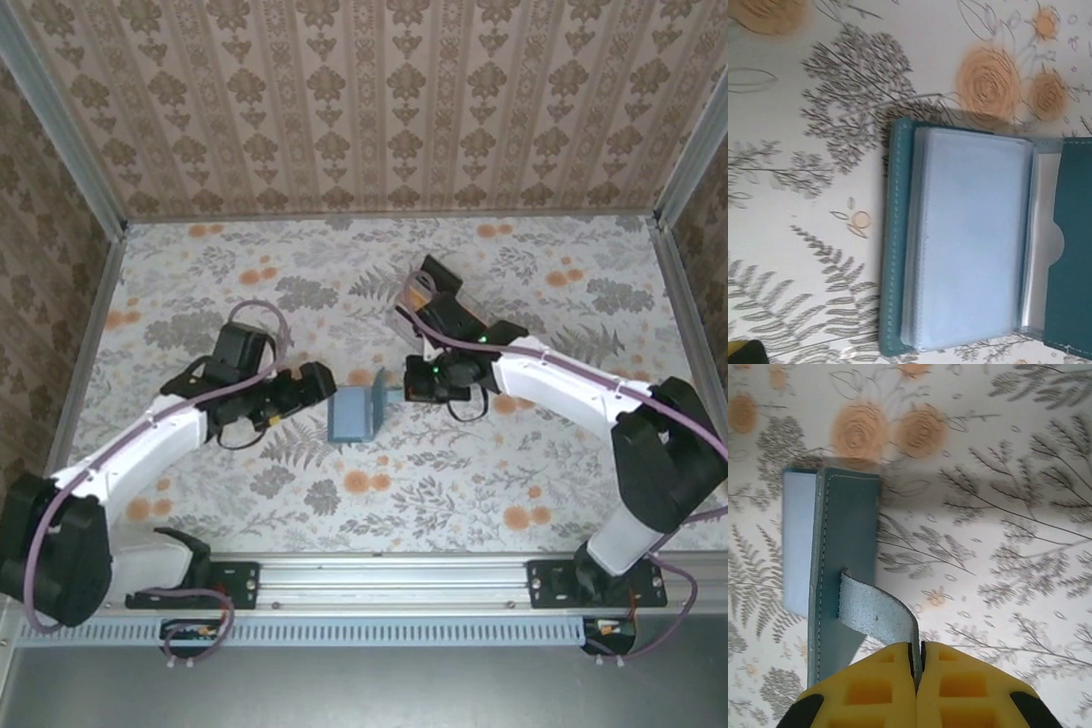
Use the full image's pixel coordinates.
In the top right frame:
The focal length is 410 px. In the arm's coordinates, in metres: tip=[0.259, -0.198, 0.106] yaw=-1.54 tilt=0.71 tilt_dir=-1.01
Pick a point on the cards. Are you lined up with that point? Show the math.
Cards: pixel (969, 238)
Spot straight below the gripper: (827, 273)
Gap right in the picture: about 0.059 m
Gap up in the picture: about 0.009 m
Picture right, in the arm's axes = (cos(yaw), sin(yaw)) = (cos(-1.54), sin(-1.54)) = (0.031, -1.000)
Picture up, in the arm's axes = (-sin(yaw), cos(yaw)) = (1.000, 0.031)
Move = gap right * picture right + gap up * picture up = 0.059 * (0.031, -1.000) + 0.009 * (1.000, 0.031) = (0.011, -0.059) m
Target = tip + move = (0.259, -0.198) + (0.011, -0.059) = (0.270, -0.257) m
Distance to move = sqrt(0.011^2 + (-0.059)^2) = 0.060 m
Lined up (within 0.02 m)? 0.060 >= 0.02, so no
